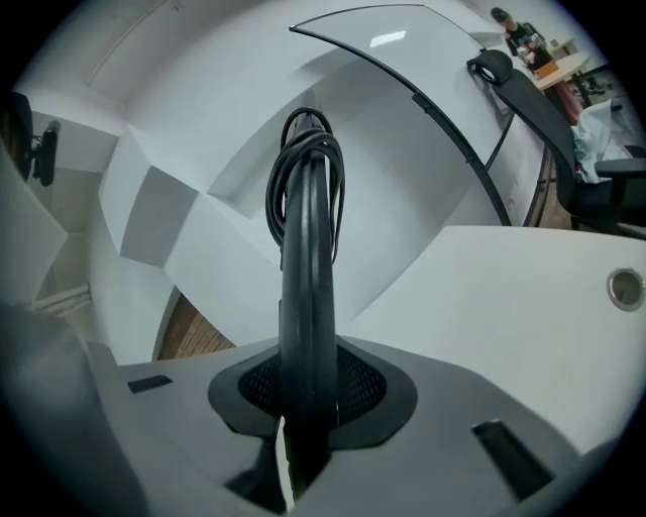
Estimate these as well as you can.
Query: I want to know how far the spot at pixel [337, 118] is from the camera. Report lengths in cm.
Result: 56.2 centimetres.
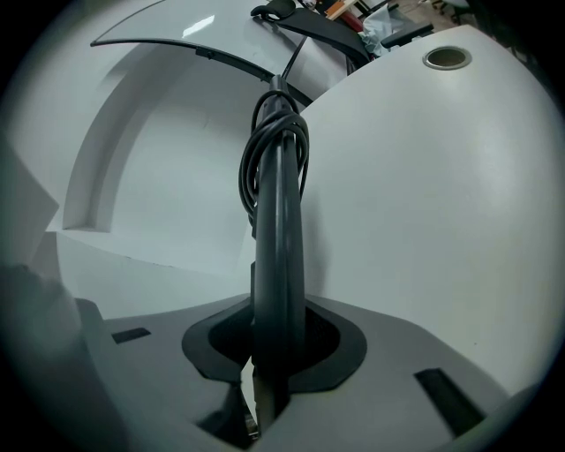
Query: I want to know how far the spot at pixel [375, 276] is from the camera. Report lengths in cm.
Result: 10.6 centimetres.
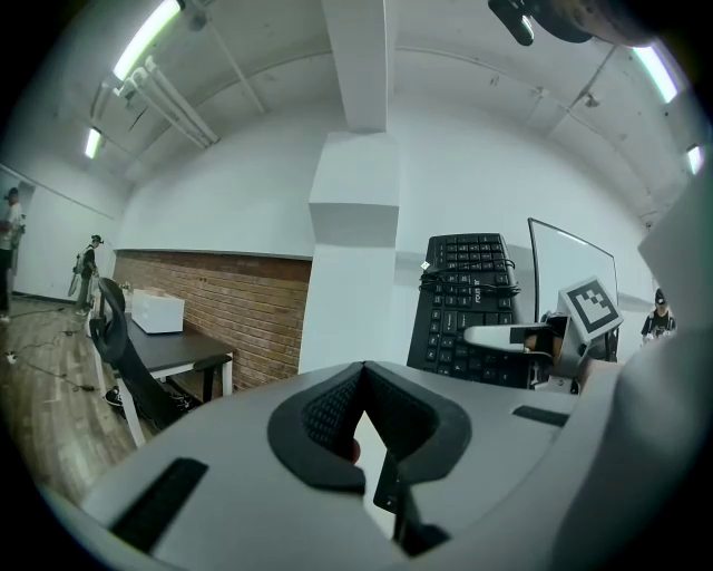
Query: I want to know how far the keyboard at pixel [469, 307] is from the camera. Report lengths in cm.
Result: 21.7 centimetres.
